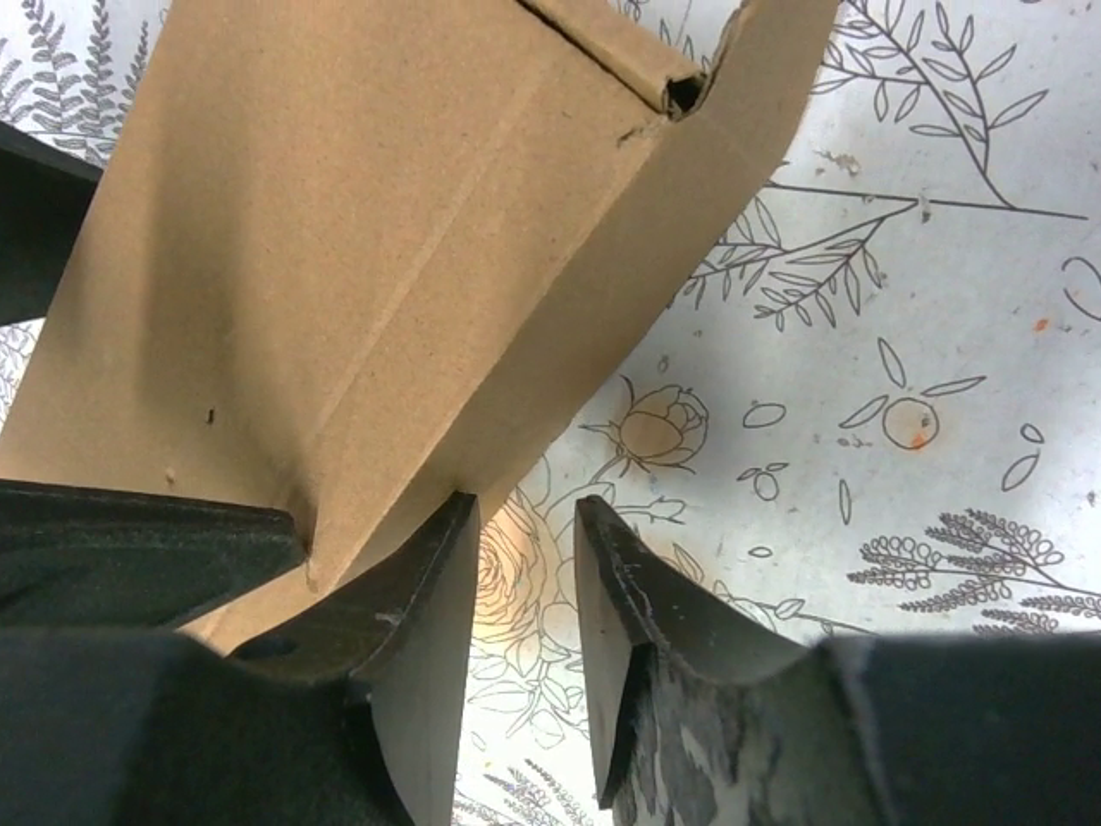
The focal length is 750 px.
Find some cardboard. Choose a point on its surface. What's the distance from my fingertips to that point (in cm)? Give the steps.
Where the fingertips would meet: at (524, 513), depth ≈ 14.9 cm
Cardboard: at (422, 193), depth ≈ 11.5 cm
Ahead = object depth - fingertip depth = 11.5 - 14.9 = -3.4 cm
Right of the fingertips ≈ -1.6 cm
Down from the fingertips ≈ -5.3 cm
Distance = √(ahead² + right² + down²) = √((-3.4)² + (-1.6)² + (-5.3)²) = 6.5 cm
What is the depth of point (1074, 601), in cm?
12.6
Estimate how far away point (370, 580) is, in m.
0.099
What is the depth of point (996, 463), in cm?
12.8
